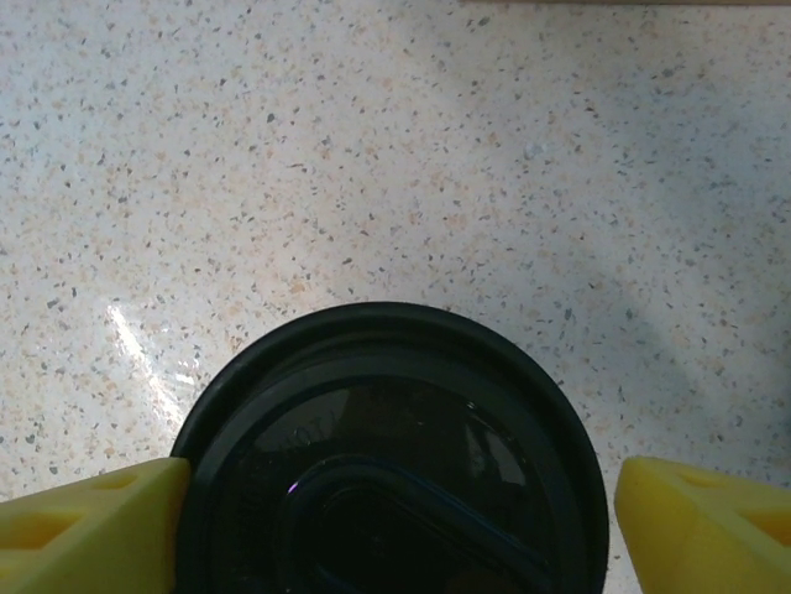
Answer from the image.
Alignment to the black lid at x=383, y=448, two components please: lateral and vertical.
0.1 inches to the left and 0.4 inches up.
